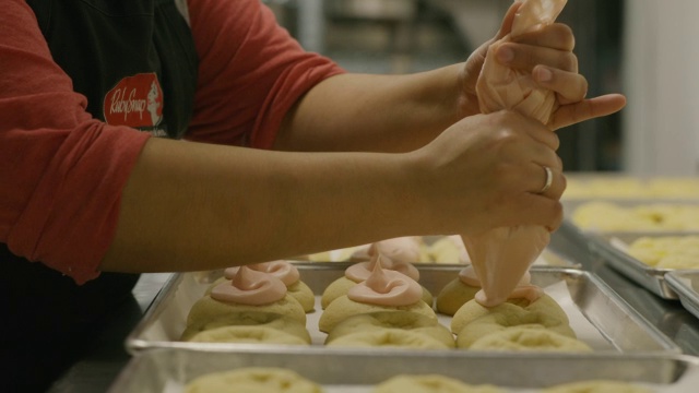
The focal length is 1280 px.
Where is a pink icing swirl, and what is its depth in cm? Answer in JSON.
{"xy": [270, 269], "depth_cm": 117.7}
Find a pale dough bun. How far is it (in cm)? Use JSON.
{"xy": [392, 323], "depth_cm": 105.6}
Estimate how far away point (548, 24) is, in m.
1.07
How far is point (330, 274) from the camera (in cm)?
124.2
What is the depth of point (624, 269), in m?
1.33
